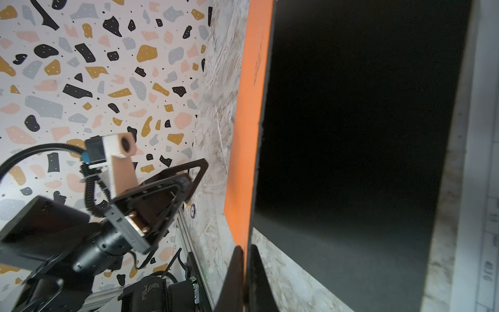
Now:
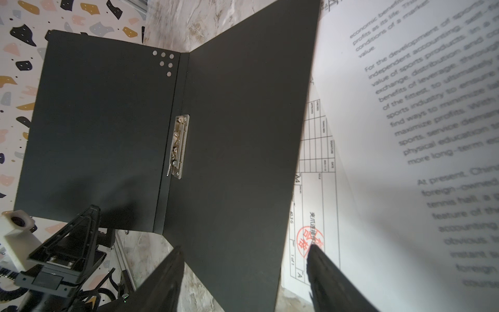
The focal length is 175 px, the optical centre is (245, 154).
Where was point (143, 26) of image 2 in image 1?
[210, 7]
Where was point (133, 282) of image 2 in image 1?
[200, 267]
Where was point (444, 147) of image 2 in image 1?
out of view
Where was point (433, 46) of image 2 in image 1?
out of view
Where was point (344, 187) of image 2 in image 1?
out of view
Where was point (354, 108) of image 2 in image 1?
out of view
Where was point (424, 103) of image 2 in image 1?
out of view
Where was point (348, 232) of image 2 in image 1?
out of view
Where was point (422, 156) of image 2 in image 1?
out of view
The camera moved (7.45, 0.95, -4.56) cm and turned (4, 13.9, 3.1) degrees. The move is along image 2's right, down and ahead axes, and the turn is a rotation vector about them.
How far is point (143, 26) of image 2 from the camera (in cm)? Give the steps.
In image 1: (210, 7)
Lens distortion: small, but non-square pixels can throw off triangulation
Depth by eye ≈ 59.9 cm
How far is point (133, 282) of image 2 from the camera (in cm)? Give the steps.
In image 1: (200, 267)
Lens distortion: small, but non-square pixels can throw off triangulation
Depth by eye ≈ 42.0 cm
